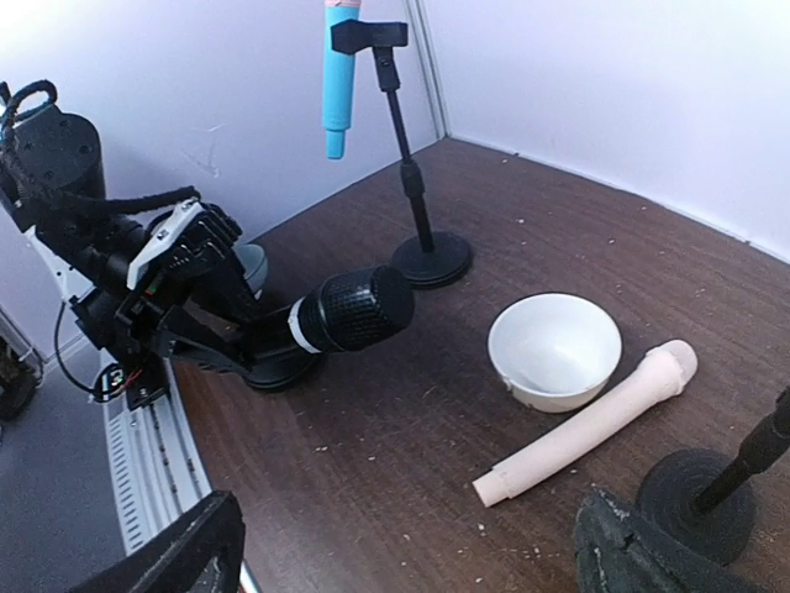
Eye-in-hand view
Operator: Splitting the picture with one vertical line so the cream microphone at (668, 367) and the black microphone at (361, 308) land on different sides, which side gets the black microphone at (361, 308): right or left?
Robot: left
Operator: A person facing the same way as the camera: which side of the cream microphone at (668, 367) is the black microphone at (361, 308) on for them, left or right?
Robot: left
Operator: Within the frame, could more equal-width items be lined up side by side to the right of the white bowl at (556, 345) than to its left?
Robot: no
